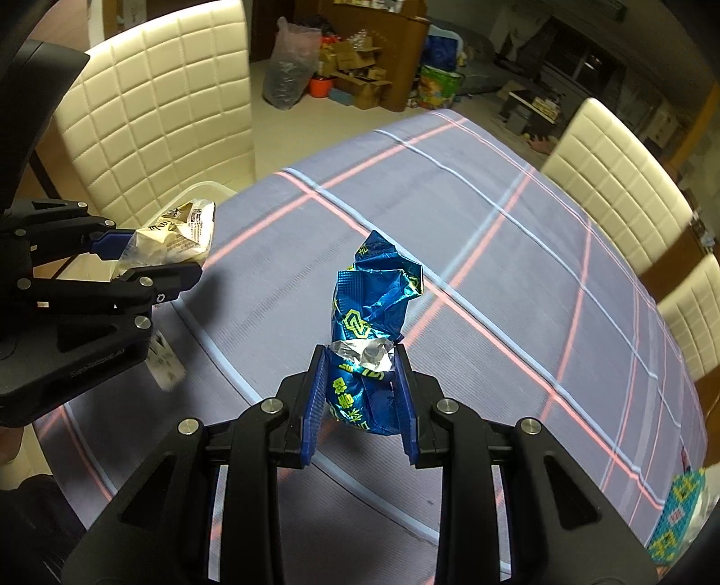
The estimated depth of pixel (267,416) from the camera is 3 in.
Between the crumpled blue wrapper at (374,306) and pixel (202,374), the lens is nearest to the crumpled blue wrapper at (374,306).
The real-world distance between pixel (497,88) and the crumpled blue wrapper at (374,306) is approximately 188 in.
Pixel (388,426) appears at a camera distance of 4 in.
